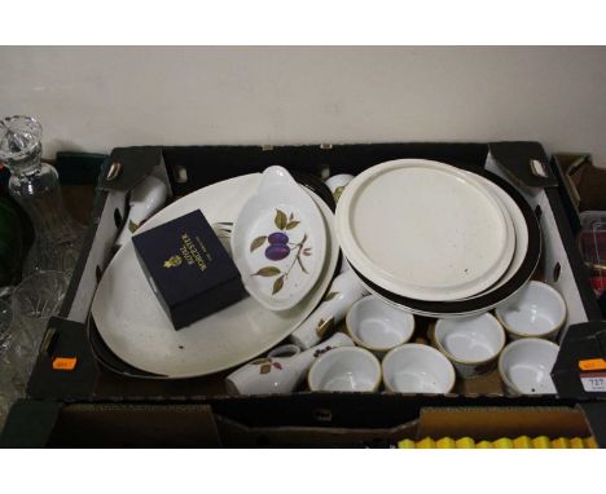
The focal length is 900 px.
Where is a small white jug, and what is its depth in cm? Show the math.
Location: (280, 370)
Endpoints: (228, 391), (352, 342)
Apparent size = √((352 - 228)² + (391 - 342)²) = 133 px
Physical size ≈ 15.3 cm
Distance from the camera = focal length · physical size / apparent size = 900 · 15.3 / 133 = 103.5 cm
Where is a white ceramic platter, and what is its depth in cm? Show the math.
Location: (214, 331)
Endpoints: (105, 342), (336, 241)
Apparent size = √((336 - 105)² + (342 - 241)²) = 252 px
Physical size ≈ 30.4 cm
Distance from the camera = focal length · physical size / apparent size = 900 · 30.4 / 252 = 108.6 cm
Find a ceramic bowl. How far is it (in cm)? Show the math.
Location: (417, 370)
Endpoints: (382, 365), (455, 376)
Apparent size = √((455 - 382)² + (376 - 365)²) = 74 px
Physical size ≈ 8.8 cm
Distance from the camera = focal length · physical size / apparent size = 900 · 8.8 / 74 = 107.0 cm
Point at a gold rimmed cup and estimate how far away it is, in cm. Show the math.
Location: (470, 343)
Endpoints: (434, 334), (501, 349)
Apparent size = √((501 - 434)² + (349 - 334)²) = 69 px
Physical size ≈ 8.5 cm
Distance from the camera = focal length · physical size / apparent size = 900 · 8.5 / 69 = 110.9 cm
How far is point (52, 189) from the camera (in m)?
1.169
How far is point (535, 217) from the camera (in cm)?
111.7
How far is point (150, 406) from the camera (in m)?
0.954
